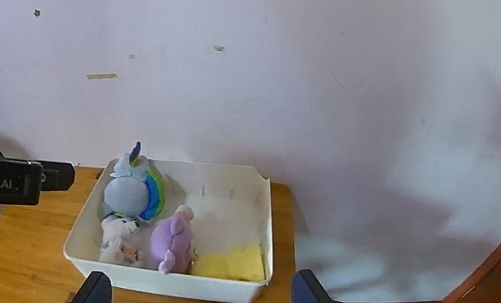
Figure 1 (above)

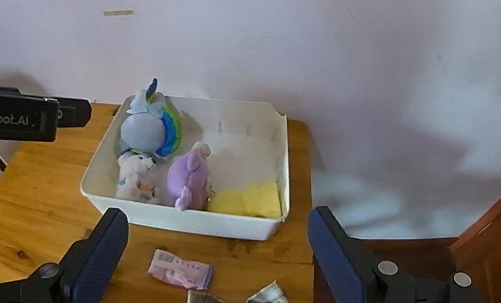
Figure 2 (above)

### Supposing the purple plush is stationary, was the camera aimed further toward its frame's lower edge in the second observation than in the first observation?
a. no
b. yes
b

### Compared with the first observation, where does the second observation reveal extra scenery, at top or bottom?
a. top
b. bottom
b

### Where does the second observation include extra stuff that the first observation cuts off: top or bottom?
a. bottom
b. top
a

